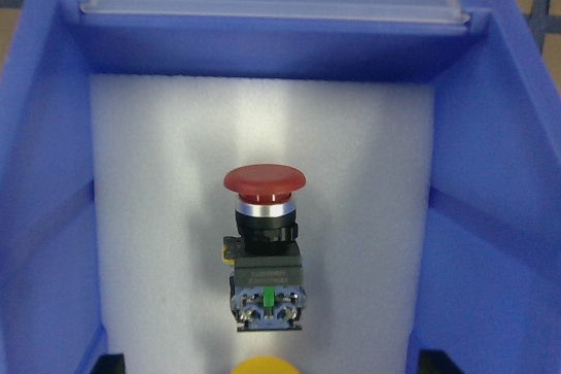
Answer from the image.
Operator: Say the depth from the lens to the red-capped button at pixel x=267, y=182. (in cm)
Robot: 21.4 cm.
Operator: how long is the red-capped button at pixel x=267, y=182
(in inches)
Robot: 1.5 in.
